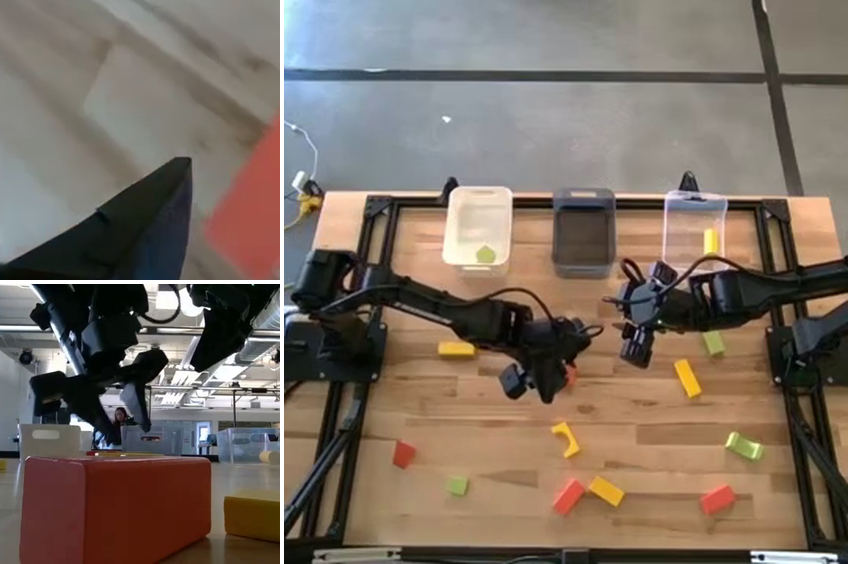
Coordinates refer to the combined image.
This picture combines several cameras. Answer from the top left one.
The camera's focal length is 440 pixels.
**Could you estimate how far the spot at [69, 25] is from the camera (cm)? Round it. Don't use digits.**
Twenty-one centimetres

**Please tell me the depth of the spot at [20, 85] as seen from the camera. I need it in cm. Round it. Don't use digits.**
Twenty-three centimetres

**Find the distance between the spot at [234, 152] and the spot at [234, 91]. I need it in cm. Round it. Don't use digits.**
Two centimetres

